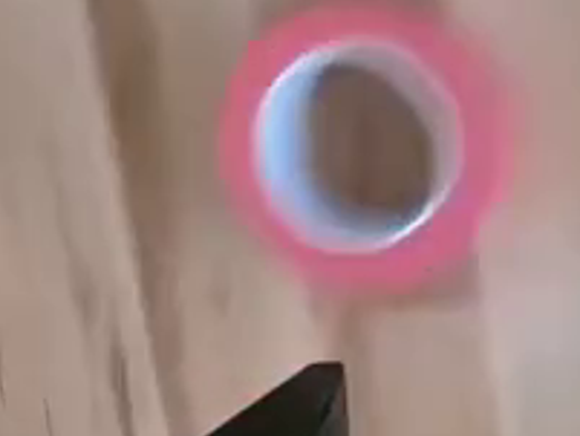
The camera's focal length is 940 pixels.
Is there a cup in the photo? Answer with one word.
No
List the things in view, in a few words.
pink tape roll, wooden surface, black gripper tip
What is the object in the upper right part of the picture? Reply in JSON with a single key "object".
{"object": "roll of pink tape"}
dist pixel (483, 327) to the pink tape at (362, 145) (inches)? Leave out the unit.
2.0
Distance of the pink tape at (362, 145) from the lens (inches)? Leave out the unit.
8.6
